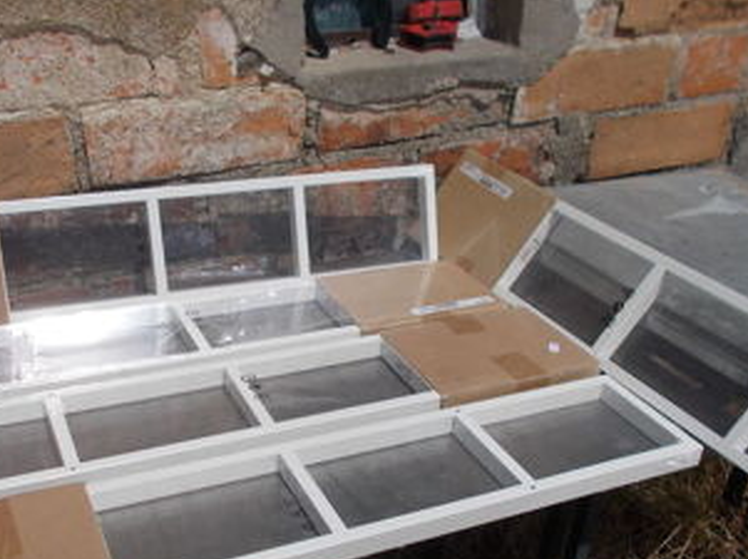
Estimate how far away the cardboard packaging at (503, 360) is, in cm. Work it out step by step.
Edge pixels: (381, 332), (597, 371)
True span ≈ 33.2 cm
Span in pixels = √((597 - 381)² + (371 - 332)²) = 219 px
Focal length ≈ 900 px
Distance = focal length × true span / span in pixels = 900 × 33.2 / 219 = 136.4 cm
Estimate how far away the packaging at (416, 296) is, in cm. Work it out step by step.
Edge pixels: (336, 306), (485, 286)
True span ≈ 25.7 cm
Span in pixels = √((485 - 336)² + (306 - 286)²) = 150 px
Distance = focal length × true span / span in pixels = 900 × 25.7 / 150 = 154.2 cm
